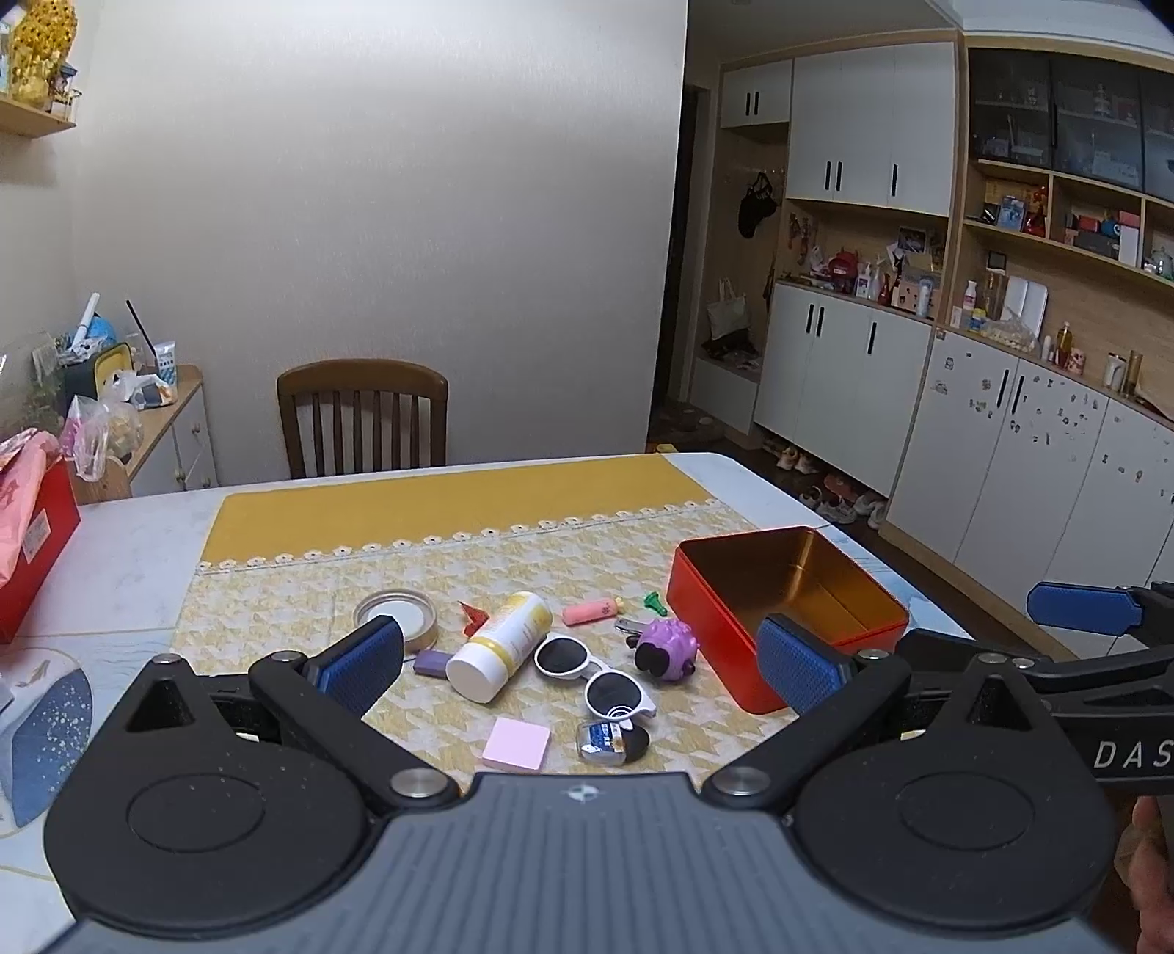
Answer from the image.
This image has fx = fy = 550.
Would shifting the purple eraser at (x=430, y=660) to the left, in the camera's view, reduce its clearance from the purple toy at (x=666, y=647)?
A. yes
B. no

B

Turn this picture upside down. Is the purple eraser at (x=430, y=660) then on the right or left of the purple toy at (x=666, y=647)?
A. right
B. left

A

